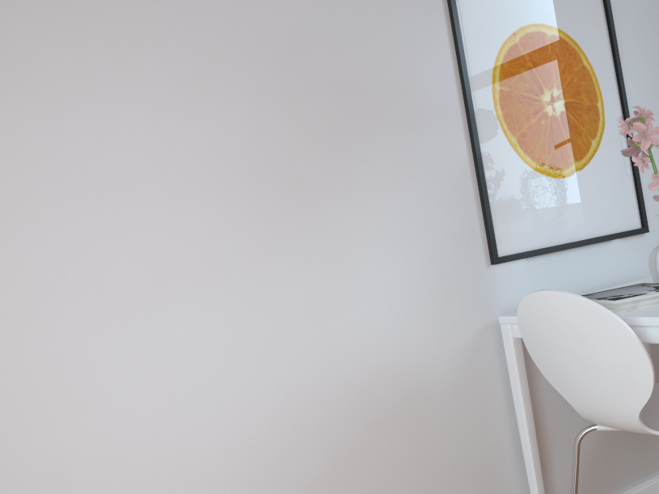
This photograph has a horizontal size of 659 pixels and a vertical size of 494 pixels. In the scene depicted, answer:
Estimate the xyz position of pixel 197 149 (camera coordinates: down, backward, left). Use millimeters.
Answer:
(-253, -1843, 341)

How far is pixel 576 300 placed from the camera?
73.2 inches

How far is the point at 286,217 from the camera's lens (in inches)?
77.2

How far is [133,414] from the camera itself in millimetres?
1704

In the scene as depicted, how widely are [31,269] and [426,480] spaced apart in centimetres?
127

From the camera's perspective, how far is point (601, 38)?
269 cm

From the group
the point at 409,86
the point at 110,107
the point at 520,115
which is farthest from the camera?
the point at 520,115

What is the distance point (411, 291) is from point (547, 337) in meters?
0.41

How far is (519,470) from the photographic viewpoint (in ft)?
7.62

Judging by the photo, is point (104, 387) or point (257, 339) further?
point (257, 339)

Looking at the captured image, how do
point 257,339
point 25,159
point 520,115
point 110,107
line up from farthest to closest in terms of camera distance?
point 520,115 → point 257,339 → point 110,107 → point 25,159

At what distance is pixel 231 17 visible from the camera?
6.31ft

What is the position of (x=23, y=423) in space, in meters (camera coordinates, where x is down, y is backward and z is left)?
(0.39, -1.58, 0.68)

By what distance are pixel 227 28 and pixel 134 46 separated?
0.88 feet

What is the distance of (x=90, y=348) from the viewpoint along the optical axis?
1665mm

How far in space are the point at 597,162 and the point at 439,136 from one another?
0.73 metres

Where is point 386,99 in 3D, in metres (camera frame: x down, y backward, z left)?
(-0.45, -2.17, -0.17)

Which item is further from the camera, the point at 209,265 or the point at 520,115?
the point at 520,115

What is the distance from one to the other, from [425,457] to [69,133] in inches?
52.9

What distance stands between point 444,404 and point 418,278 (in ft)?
1.28

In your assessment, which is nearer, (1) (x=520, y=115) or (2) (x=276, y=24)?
(2) (x=276, y=24)

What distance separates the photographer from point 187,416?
5.82 ft

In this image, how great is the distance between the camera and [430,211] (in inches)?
87.5
